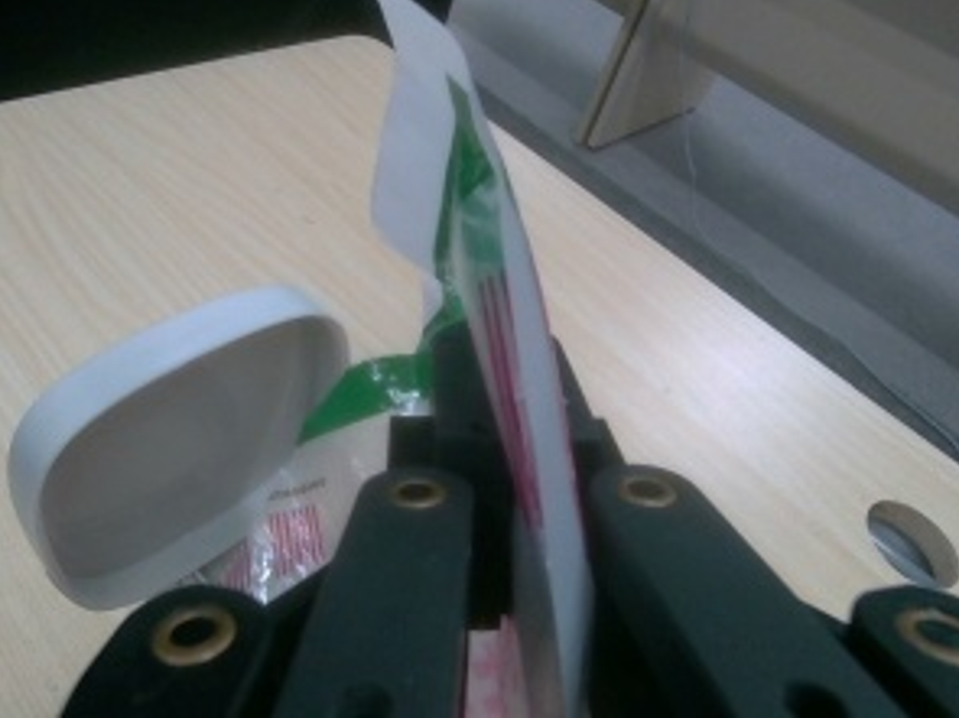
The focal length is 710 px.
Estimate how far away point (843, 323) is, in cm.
152.1
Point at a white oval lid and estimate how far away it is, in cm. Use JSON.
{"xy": [173, 440], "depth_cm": 14.2}
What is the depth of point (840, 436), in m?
0.411
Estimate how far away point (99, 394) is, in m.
0.118
